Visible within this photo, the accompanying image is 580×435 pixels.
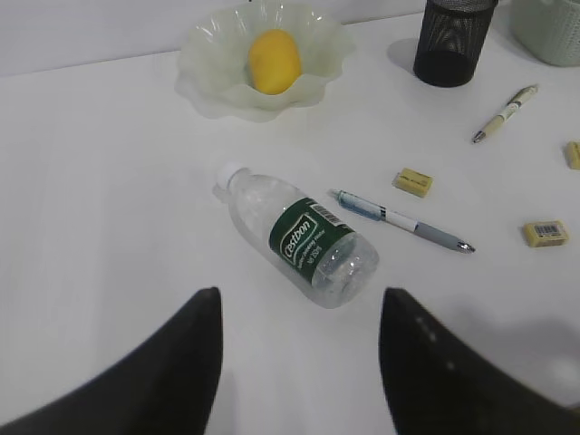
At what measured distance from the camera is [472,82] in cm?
58.0

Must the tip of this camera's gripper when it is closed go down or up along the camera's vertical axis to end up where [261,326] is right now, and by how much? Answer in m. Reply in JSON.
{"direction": "down", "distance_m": 0.072}

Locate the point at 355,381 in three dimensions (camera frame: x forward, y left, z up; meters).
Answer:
(0.339, -0.049, -0.137)

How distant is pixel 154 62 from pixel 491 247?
0.497 metres

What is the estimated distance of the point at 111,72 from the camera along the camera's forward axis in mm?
619

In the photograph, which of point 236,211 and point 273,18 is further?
point 273,18

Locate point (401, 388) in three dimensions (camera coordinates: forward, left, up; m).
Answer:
(0.100, -0.025, -0.042)

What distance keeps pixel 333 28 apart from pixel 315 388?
447 millimetres

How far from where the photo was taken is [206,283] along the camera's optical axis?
1.303 feet

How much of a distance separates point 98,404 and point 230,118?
0.502 meters

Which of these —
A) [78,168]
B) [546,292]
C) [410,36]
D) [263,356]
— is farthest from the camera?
[410,36]

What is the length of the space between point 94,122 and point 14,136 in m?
0.093

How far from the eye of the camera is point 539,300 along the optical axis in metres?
0.378

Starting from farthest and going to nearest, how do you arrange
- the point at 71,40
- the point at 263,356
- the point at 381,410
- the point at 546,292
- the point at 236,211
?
1. the point at 71,40
2. the point at 236,211
3. the point at 546,292
4. the point at 263,356
5. the point at 381,410

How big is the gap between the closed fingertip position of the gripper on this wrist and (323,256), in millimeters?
233

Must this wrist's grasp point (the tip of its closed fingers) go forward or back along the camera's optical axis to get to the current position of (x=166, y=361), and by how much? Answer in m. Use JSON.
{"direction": "back", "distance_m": 0.039}

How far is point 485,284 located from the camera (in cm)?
39.0

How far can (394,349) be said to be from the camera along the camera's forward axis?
0.104m

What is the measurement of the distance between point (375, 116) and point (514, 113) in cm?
16.3

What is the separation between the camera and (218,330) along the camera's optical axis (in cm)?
11.5

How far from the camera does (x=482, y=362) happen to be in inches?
3.26

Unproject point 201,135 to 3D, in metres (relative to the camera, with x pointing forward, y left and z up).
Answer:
(0.529, 0.106, 0.078)

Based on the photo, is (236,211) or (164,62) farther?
(164,62)

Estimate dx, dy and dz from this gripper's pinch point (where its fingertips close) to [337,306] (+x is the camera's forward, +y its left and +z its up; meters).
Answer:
(0.258, -0.038, -0.058)

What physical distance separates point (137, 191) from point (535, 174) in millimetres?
419

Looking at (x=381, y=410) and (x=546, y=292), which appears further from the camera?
(x=546, y=292)

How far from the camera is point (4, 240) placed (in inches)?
17.13
